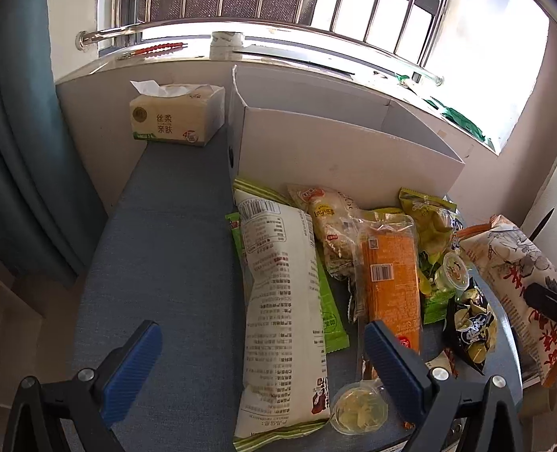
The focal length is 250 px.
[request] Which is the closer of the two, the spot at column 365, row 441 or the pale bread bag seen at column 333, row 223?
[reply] The spot at column 365, row 441
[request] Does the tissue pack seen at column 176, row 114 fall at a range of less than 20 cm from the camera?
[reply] Nope
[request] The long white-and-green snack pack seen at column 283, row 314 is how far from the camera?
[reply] 13.8 cm
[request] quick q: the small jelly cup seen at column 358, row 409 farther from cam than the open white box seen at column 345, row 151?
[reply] Nope
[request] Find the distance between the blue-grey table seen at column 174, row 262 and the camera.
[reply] 21.1 cm
